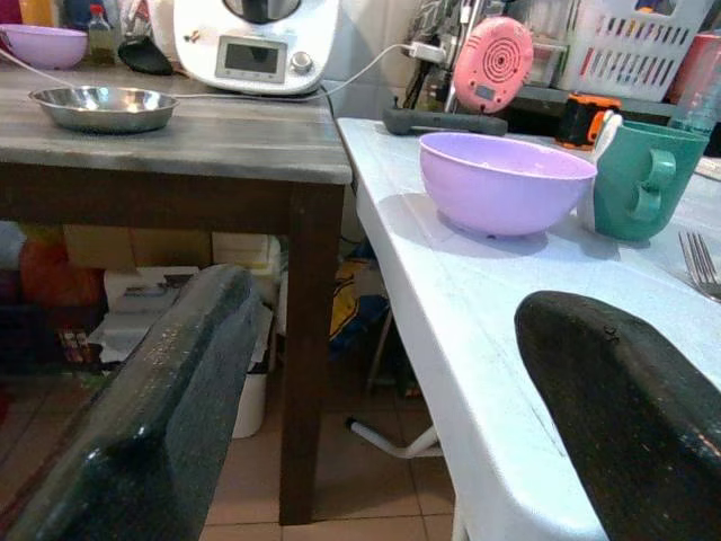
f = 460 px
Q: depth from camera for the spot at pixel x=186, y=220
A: 53.3 cm
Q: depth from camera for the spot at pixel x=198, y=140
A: 54.4 cm
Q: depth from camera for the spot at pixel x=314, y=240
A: 56.3 cm
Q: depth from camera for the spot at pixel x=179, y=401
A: 6.1 cm
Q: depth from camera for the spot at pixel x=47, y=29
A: 90.3 cm
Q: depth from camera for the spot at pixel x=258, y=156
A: 51.6 cm
